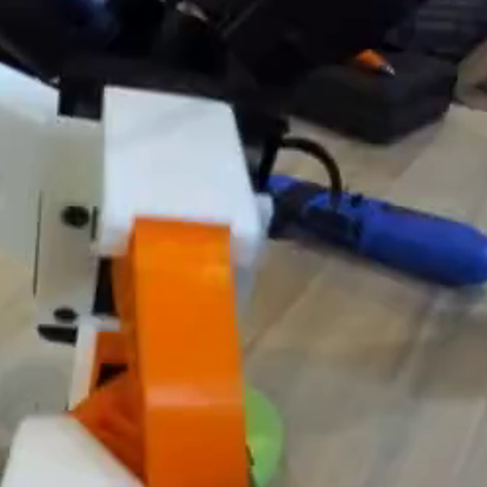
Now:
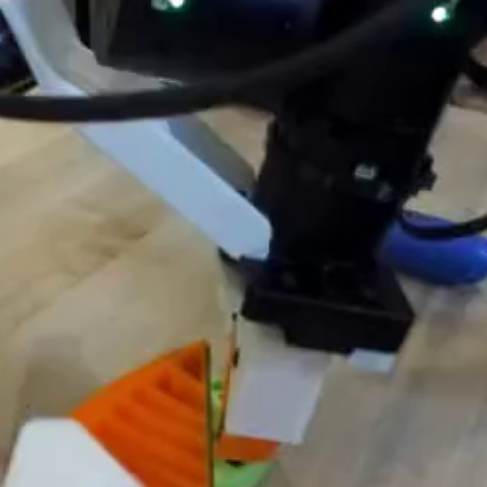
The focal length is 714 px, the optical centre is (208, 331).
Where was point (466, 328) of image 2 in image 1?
[471, 329]
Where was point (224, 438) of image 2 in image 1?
hidden
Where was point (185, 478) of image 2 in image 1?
moved
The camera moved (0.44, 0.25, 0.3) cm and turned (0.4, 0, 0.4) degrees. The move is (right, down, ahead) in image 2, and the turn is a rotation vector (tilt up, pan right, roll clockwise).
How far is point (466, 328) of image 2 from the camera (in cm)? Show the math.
Same point in image 1: (471, 329)
Lens distortion: small
Corrected for the turn = (471, 329) rotated by (-0.4, 0, -0.4) degrees = (471, 332)
Disparity in x = 471 - 466 = 5 px, too small to triangulate
Depth by eye ≈ 51.0 cm
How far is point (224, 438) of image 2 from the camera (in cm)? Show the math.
Same point in image 1: hidden, so can't triangulate
Depth by eye ≈ 31.6 cm
